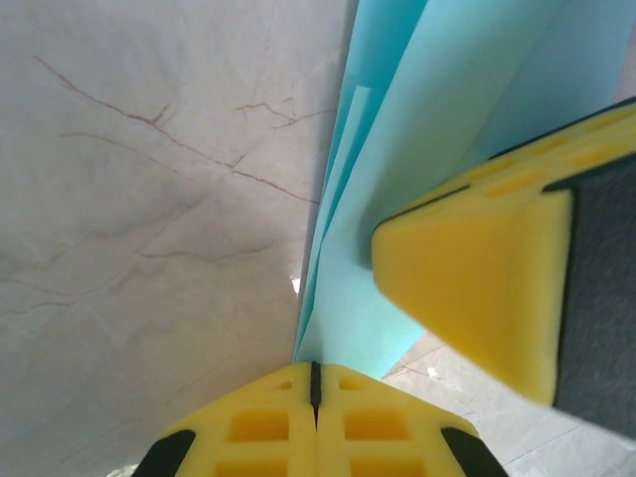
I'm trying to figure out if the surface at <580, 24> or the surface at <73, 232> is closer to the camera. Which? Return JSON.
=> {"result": "surface at <73, 232>"}
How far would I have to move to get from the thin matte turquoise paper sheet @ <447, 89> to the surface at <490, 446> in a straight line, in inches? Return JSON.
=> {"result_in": 5}
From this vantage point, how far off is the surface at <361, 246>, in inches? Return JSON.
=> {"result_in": 3}
